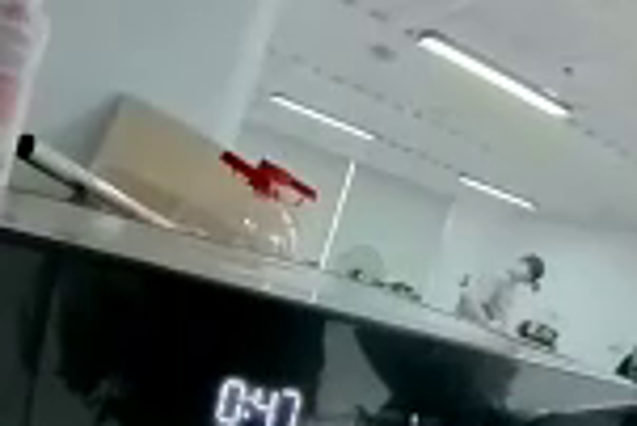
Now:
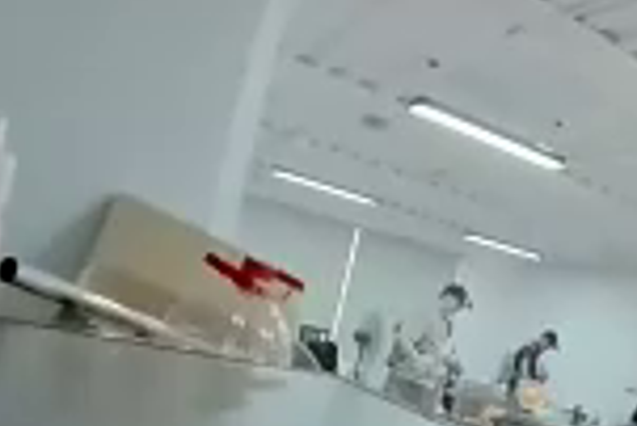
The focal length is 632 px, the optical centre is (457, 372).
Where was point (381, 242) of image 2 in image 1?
[375, 179]
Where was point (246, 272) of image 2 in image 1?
[262, 173]
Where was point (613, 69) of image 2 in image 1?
[630, 21]
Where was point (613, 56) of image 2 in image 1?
[632, 8]
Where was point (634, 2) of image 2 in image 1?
out of view
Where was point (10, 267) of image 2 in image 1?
[28, 143]
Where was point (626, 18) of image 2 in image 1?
out of view
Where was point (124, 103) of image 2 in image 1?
[140, 3]
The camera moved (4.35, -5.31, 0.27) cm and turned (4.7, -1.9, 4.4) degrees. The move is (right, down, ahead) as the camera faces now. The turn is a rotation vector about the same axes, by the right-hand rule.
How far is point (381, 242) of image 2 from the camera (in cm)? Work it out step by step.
In image 1: (375, 179)
Lens distortion: small
Without the rotation = (375, 179) rotated by (-4.7, 1.9, -4.4) degrees = (385, 241)
Parallax in x = 385 - 381 = 4 px, too small to triangulate
Depth by eye: about 648.9 cm
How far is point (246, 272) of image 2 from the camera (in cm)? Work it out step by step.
In image 1: (262, 173)
Lens distortion: too large to triangulate
Depth by eye: about 106.5 cm
